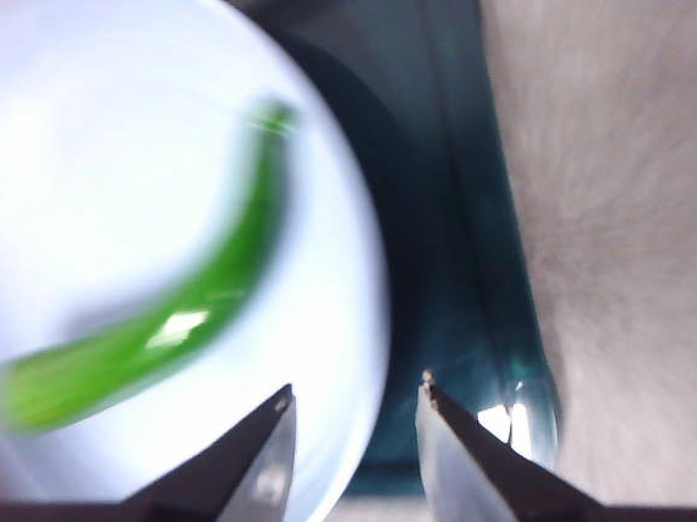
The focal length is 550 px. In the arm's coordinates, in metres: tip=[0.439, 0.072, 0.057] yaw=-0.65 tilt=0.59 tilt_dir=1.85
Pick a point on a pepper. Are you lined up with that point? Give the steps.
Pepper: pixel (50, 388)
Spot straight below the gripper: (419, 372)
Gap right in the image ≈ -0.126 m
Gap up in the image ≈ -0.013 m
Image right, in the arm's axes = (cos(yaw), sin(yaw)) = (cos(-0.65), sin(-0.65)) = (0.796, -0.605)
Image up, in the arm's axes = (-sin(yaw), cos(yaw)) = (0.605, 0.796)
Move = gap right × image right + gap up × image up = -0.126 × (0.796, -0.605) + (-0.013) × (0.605, 0.796) = (-0.108, 0.066) m
New position = tip + move = (0.439, 0.072) + (-0.108, 0.066) = (0.331, 0.138) m
Distance to move = √((-0.108)² + 0.066²) = 0.127 m
Lined up (within 0.02 m)? 0.127 ≥ 0.02, so no
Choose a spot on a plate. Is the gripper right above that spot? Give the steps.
Plate: pixel (102, 109)
Spot straight below the gripper: (419, 372)
Gap right in the image ≈ -0.111 m
Gap up in the image ≈ 0.086 m
Image right, in the arm's axes = (cos(yaw), sin(yaw)) = (cos(-0.65), sin(-0.65)) = (0.796, -0.605)
Image up, in the arm's axes = (-sin(yaw), cos(yaw)) = (0.605, 0.796)
Move = gap right × image right + gap up × image up = -0.111 × (0.796, -0.605) + 0.086 × (0.605, 0.796) = (-0.036, 0.136) m
New position = tip + move = (0.439, 0.072) + (-0.036, 0.136) = (0.403, 0.208) m
Distance to move = √((-0.036)² + 0.136²) = 0.141 m
Lined up (within 0.02 m)? 0.141 ≥ 0.02, so no
